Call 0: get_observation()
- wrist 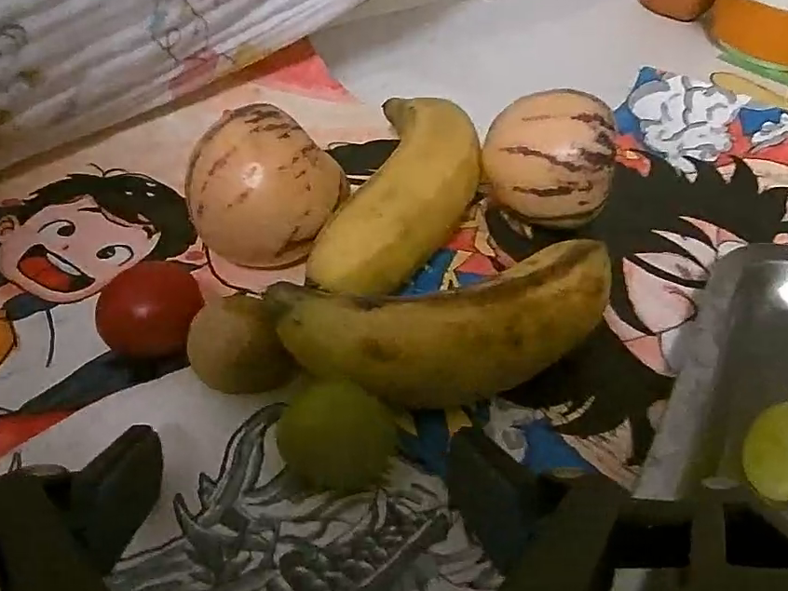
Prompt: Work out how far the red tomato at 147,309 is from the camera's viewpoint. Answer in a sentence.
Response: From the lens, the red tomato at 147,309 is about 19.1 centimetres away.

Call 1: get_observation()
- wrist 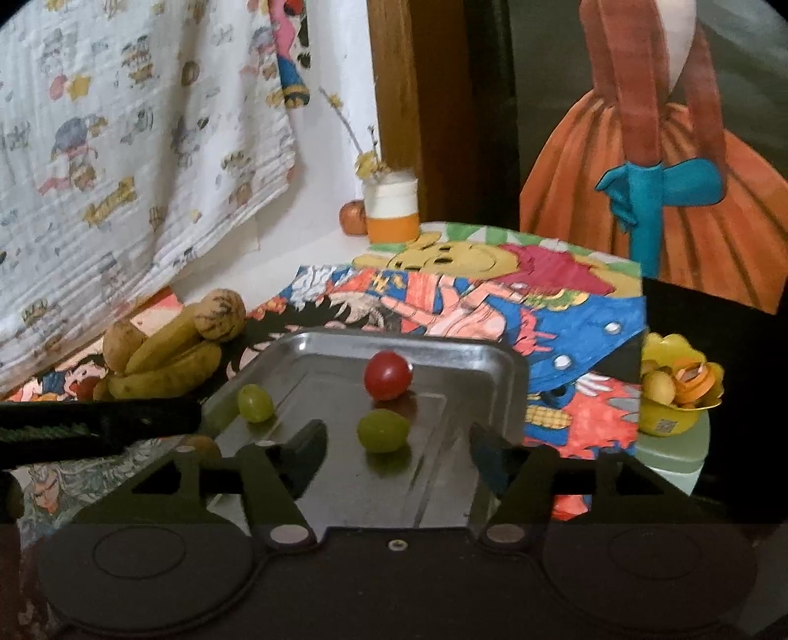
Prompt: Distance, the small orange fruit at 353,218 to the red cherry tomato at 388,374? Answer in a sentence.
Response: The 3D distance between the small orange fruit at 353,218 and the red cherry tomato at 388,374 comes to 40.7 centimetres.

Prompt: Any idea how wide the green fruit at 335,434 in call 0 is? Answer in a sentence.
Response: The real width of the green fruit at 335,434 in call 0 is roughly 2.9 centimetres.

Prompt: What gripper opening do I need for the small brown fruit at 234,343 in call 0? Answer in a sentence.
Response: The physical width of the small brown fruit at 234,343 in call 0 comes out to 2.5 centimetres.

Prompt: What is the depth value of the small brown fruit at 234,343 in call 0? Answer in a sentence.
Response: By my estimate, the small brown fruit at 234,343 in call 0 is 17.7 centimetres from the camera.

